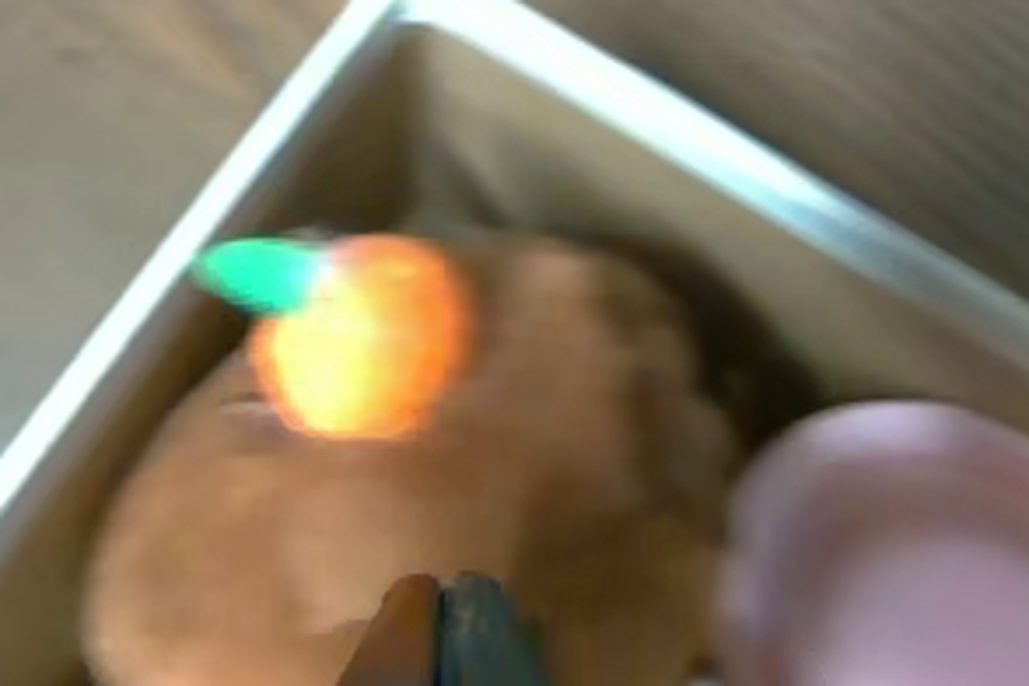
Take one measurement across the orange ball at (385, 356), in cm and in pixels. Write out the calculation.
True size ≈ 1.8 cm
Edge pixels: (313, 288), (435, 404)
Size in pixels = sqrt((435 - 313)^2 + (404 - 288)^2) = 168 px
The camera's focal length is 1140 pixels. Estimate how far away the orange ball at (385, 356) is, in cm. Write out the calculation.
Depth = focal length * true size / size in pixels = 1140 * 1.8 / 168 = 12.2 cm
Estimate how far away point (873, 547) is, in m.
0.157
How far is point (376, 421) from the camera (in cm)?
12.1
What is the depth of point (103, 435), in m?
0.142
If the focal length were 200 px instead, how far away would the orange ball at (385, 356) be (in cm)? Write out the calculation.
Depth = focal length * true size / size in pixels = 200 * 1.8 / 168 = 2.1 cm
